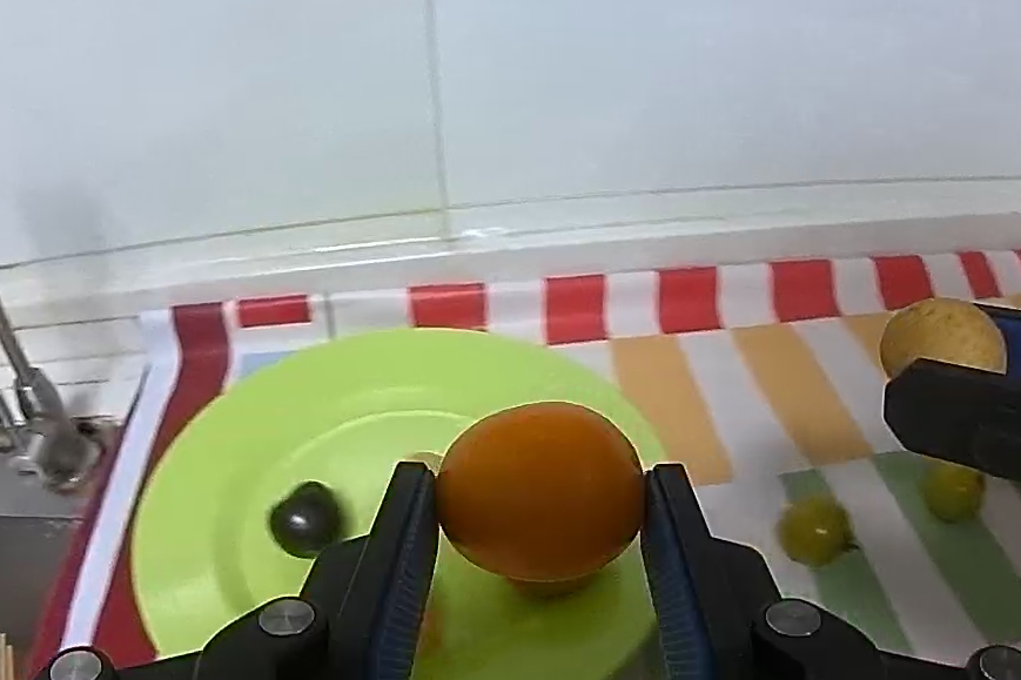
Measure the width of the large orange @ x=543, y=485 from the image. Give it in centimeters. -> roughly 3.4 cm
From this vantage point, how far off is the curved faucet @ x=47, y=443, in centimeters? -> I'd estimate 28.6 cm.
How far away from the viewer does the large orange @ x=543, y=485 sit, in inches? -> The depth is 4.3 in.
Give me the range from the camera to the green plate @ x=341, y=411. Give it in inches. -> About 12.7 in.
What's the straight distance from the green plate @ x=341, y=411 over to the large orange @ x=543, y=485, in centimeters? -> Approximately 23.5 cm.
